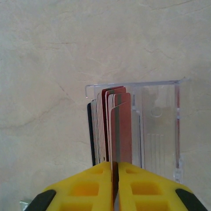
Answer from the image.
What's the straight distance from the spot at pixel [84, 132] over to the spot at pixel [8, 29] in m? Just the number.

0.198

At what distance from the camera does the spot at pixel [46, 153] appear in m? Just the number.

0.269

how far the spot at pixel [67, 175] from the spot at pixel [46, 153]
Measure in m. Just the number.

0.048

Depth order question: does the spot at pixel [8, 29] come after the spot at pixel [54, 37] going away from the camera?

Yes.

I wonder if the spot at pixel [84, 132] is further away from the camera than the spot at pixel [5, 156].

No.

Tell me how far into the scene the spot at pixel [67, 175] sits, measured from the camera. Measure in m. Just the number.

0.256

The spot at pixel [124, 165] — depth in m? Just the number.

0.084

